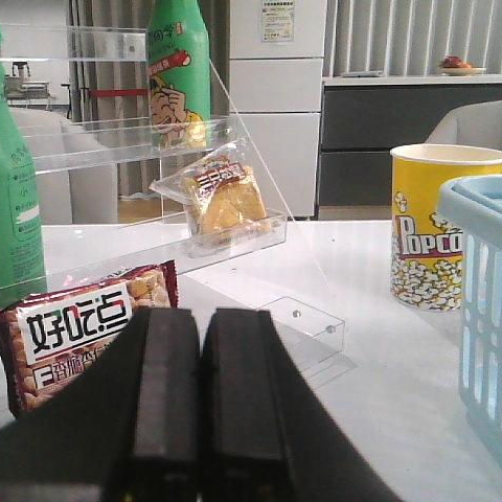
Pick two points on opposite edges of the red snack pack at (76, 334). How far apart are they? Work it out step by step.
Real size ≈ 13.4 cm
Edges: (3, 364), (177, 295)
Size in pixels = √((177 − 3)² + (364 − 295)²) = 187 px
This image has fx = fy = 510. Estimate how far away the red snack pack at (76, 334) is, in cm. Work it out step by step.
Distance from the camera = focal length × real size / size in pixels = 510 × 13.4 / 187 = 36.5 cm
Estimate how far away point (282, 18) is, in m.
3.11
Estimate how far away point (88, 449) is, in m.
0.07
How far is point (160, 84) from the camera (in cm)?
51.5
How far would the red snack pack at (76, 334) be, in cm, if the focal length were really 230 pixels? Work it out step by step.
Distance from the camera = focal length × real size / size in pixels = 230 × 13.4 / 187 = 16.5 cm
